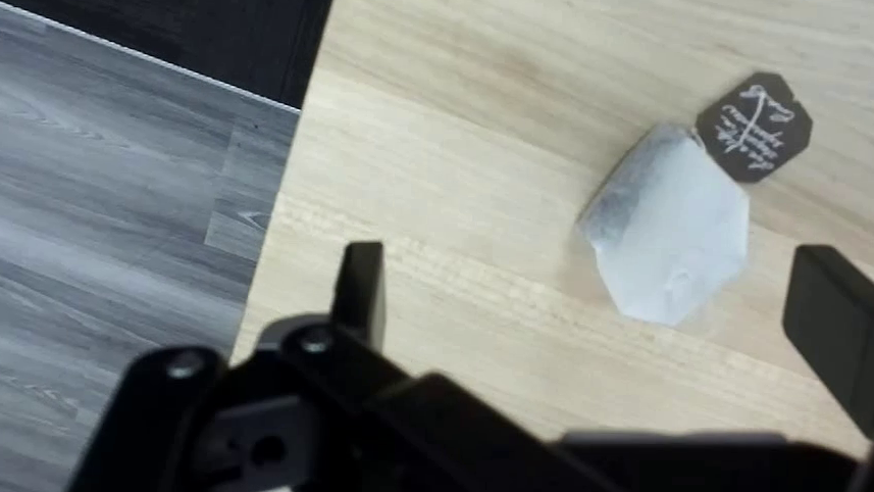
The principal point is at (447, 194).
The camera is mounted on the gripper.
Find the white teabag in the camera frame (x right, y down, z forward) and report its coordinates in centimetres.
(5.5, 0.7, 19.1)
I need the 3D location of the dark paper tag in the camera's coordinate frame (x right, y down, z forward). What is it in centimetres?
(8.8, -1.9, 21.6)
